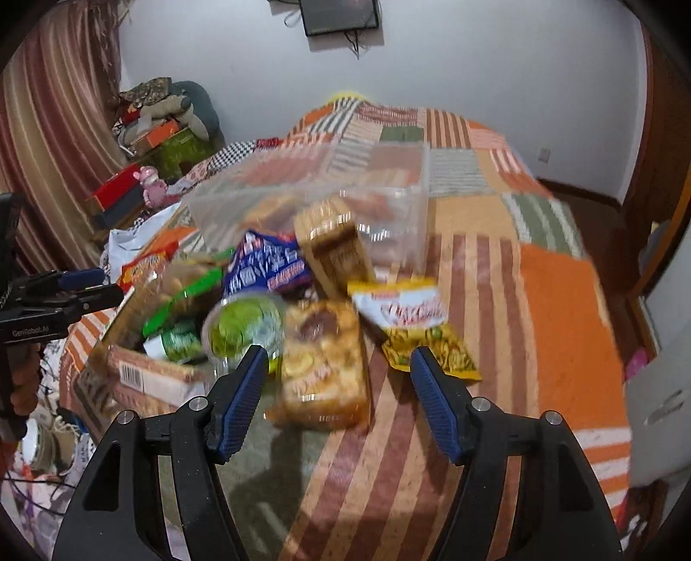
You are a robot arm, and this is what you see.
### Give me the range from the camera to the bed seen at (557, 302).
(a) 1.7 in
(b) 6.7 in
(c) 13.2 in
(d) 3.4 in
b

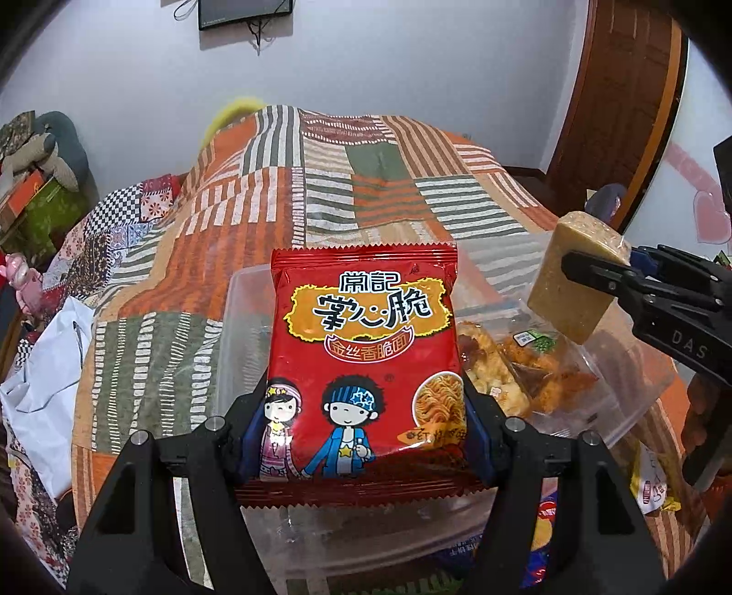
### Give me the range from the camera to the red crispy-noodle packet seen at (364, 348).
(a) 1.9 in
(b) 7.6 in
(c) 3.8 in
c

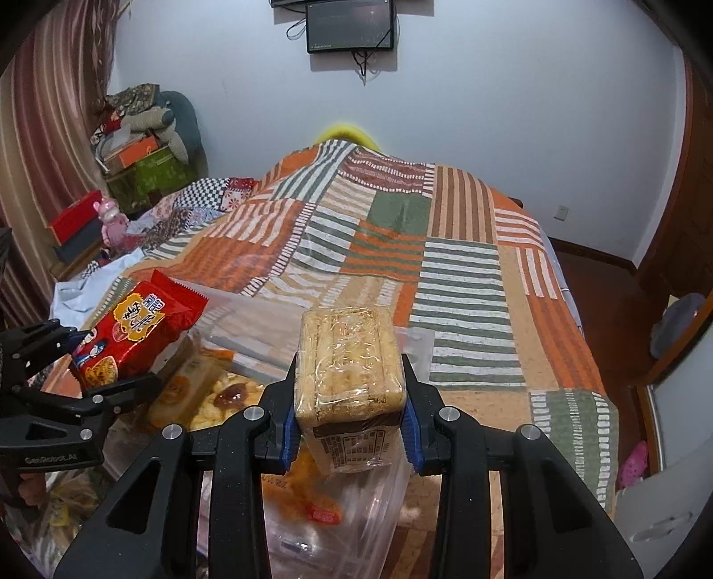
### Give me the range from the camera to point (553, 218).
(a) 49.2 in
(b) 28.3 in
a

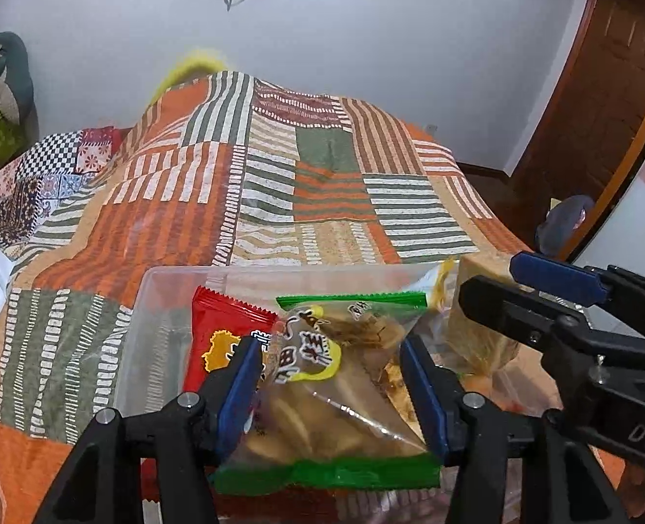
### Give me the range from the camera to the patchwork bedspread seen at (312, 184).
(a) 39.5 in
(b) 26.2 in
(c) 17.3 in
c

